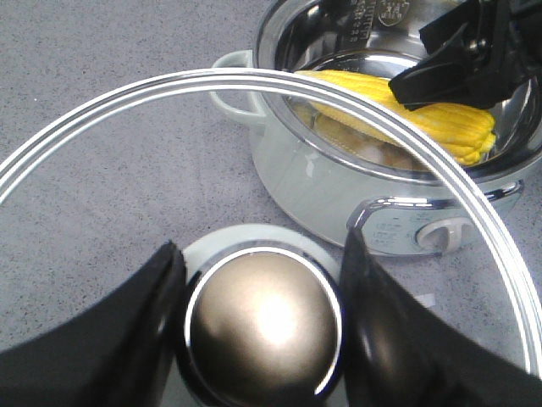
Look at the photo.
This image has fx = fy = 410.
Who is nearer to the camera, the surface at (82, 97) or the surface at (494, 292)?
the surface at (494, 292)
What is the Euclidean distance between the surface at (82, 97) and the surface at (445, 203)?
40.2 cm
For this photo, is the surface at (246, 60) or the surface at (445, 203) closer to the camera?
the surface at (445, 203)
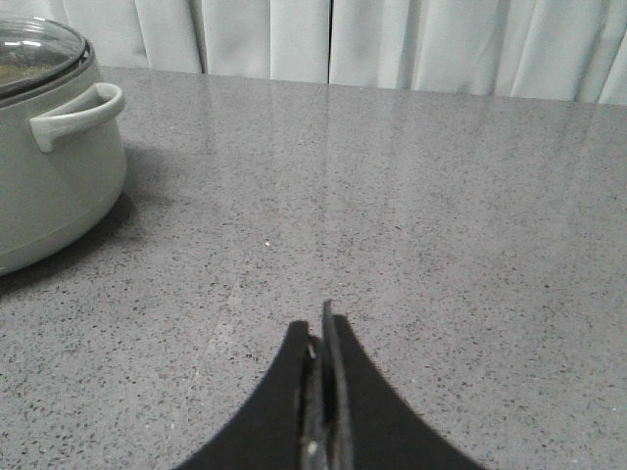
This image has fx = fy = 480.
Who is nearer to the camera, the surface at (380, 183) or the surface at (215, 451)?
the surface at (215, 451)
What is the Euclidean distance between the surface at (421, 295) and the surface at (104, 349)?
22.4 cm
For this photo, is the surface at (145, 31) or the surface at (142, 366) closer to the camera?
the surface at (142, 366)
